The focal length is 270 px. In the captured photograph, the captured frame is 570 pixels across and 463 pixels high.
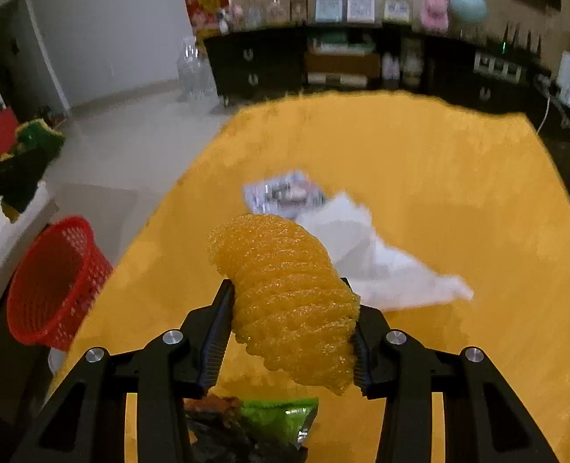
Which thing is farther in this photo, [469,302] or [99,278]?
[99,278]

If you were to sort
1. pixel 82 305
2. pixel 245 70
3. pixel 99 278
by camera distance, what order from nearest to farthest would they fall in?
pixel 82 305, pixel 99 278, pixel 245 70

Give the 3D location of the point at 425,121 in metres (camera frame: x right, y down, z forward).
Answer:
(0.229, -0.177, 0.371)

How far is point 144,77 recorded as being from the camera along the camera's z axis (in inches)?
73.94

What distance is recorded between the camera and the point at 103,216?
95.5 centimetres

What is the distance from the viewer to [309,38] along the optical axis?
1034 millimetres

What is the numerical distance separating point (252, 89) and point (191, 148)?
0.445 meters

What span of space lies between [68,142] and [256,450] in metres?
2.681

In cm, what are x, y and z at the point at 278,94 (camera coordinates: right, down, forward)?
(-3.4, -68.7, 124.5)

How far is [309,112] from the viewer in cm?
41.4

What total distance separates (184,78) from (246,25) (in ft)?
2.183

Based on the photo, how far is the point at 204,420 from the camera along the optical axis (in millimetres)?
124

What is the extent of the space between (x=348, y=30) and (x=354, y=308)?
1.200 m

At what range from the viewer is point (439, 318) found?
18.5cm

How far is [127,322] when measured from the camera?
21.7 cm

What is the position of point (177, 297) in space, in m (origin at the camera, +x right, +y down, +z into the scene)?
(-0.098, 0.061, 0.230)

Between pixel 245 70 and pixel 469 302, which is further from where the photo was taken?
pixel 245 70

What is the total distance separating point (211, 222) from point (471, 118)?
1.525 ft

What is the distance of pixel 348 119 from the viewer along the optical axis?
38.8 cm

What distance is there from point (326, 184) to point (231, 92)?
126.1 cm

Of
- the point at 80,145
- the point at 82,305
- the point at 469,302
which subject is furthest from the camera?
the point at 80,145

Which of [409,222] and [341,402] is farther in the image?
[409,222]

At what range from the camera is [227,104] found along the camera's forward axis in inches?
54.39
